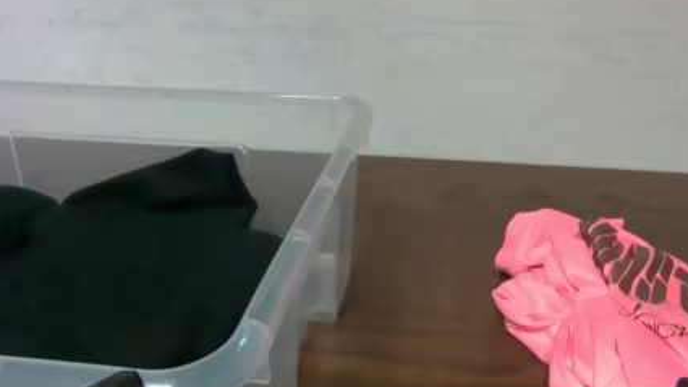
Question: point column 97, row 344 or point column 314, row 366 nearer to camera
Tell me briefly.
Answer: It's point column 97, row 344.

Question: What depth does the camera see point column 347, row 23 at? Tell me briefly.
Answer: Approximately 570 millimeters.

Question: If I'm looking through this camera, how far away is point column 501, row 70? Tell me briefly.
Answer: Maybe 559 millimeters.

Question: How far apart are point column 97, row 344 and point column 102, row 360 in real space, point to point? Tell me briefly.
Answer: Around 11 millimeters, point to point.

